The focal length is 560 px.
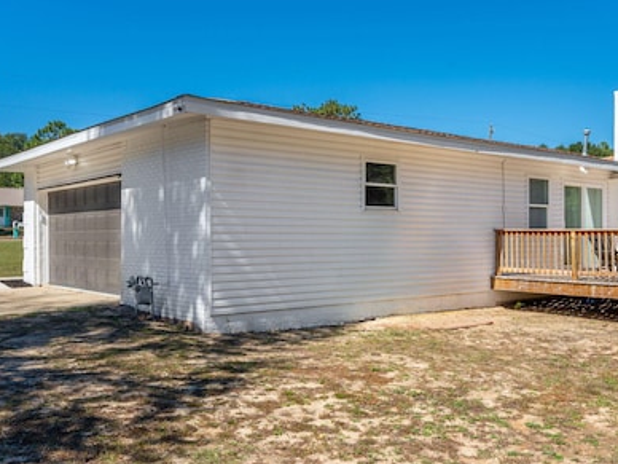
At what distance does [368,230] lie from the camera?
9.71 meters

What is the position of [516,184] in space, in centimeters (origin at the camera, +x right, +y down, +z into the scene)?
(455, -104, 1186)

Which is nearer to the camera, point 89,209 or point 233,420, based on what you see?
point 233,420

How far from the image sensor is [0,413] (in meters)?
4.74

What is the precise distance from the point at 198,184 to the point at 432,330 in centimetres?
422

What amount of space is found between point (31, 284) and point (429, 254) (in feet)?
33.8

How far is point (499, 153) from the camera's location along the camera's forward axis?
35.1 ft

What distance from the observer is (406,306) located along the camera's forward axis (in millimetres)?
10293

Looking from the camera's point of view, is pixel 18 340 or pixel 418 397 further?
pixel 18 340

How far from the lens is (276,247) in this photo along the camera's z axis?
8.64 meters

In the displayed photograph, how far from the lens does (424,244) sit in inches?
411

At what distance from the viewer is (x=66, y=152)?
12.3m

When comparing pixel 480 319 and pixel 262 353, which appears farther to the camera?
pixel 480 319

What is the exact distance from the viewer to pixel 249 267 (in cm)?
842

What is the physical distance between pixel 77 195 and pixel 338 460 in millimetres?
10985

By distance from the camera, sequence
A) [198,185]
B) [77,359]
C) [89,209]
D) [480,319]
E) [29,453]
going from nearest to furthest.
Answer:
1. [29,453]
2. [77,359]
3. [198,185]
4. [480,319]
5. [89,209]

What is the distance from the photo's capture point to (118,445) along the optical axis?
160 inches

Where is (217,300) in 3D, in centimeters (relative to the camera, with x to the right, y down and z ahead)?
(-127, 97, 819)

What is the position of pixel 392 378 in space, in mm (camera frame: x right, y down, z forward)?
(890, 1537, 5866)

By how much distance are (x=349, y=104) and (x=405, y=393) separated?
47677 mm

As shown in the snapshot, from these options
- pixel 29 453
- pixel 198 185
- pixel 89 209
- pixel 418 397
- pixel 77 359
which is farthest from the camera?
pixel 89 209

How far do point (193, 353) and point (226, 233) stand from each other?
1.86 m

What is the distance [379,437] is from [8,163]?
13410 millimetres
